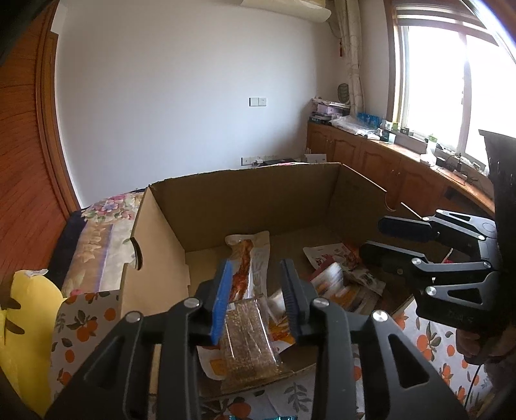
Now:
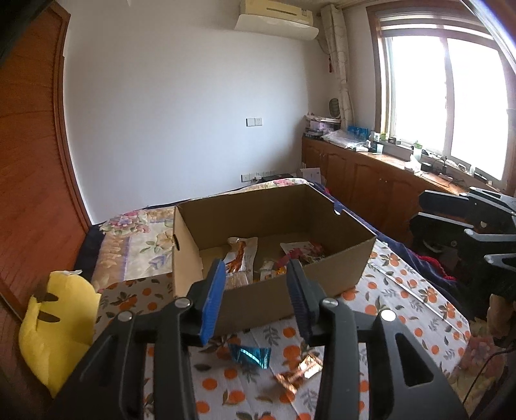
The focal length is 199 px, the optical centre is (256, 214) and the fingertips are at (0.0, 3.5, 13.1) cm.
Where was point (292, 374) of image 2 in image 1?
out of view
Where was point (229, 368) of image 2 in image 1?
out of view
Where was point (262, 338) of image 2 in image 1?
[283, 402]
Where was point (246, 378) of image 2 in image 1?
out of view
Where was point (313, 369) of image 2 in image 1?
out of view
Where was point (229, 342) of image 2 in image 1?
[232, 411]
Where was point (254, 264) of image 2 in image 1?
[268, 280]
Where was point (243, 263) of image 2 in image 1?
[251, 278]
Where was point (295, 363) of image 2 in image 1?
out of view
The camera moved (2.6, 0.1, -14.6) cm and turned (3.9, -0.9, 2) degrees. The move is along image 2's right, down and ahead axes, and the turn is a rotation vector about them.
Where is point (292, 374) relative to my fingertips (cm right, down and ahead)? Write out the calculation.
Same point in image 1: out of view, so can't triangulate
Depth by eye ≈ 19.4 cm
Right of the camera ≈ 4.7 cm
Down from the camera ≈ 20.9 cm
Offset = (right, down, depth) - fingertips = (4.7, 20.9, 19.4) - (0.0, 3.5, 13.1) = (4.7, 17.4, 6.3) cm
Between the fingers? no
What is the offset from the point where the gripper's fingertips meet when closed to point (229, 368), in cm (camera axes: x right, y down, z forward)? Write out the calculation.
Same point in image 1: out of view, so can't triangulate
Depth by eye ≈ 21.4 cm
Right of the camera ≈ -3.8 cm
Down from the camera ≈ 21.6 cm
Offset = (right, down, depth) - fingertips = (-3.8, 21.6, 21.4) - (0.0, 3.5, 13.1) = (-3.8, 18.1, 8.3) cm
Between the fingers? no
